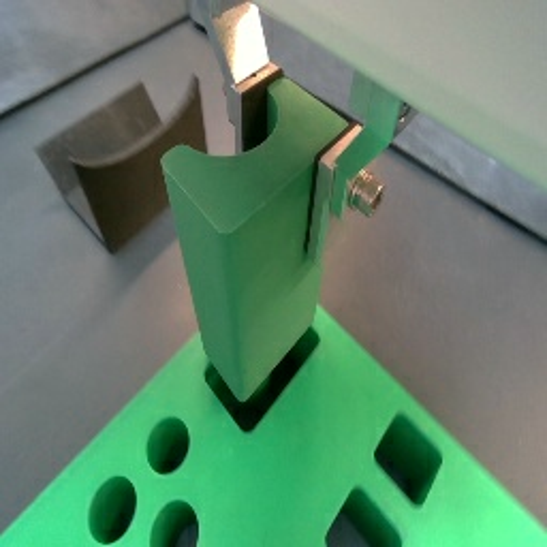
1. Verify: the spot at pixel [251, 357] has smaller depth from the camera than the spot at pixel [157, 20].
Yep
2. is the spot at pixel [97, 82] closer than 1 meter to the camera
Yep
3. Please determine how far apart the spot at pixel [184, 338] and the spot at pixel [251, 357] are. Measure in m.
Roughly 0.112 meters
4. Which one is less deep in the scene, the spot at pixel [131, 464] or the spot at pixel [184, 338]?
The spot at pixel [131, 464]
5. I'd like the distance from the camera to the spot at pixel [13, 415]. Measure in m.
Roughly 0.226 meters
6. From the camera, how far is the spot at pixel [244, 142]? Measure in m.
Roughly 0.139 meters
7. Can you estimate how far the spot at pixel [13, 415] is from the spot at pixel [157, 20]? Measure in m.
Roughly 0.442 meters
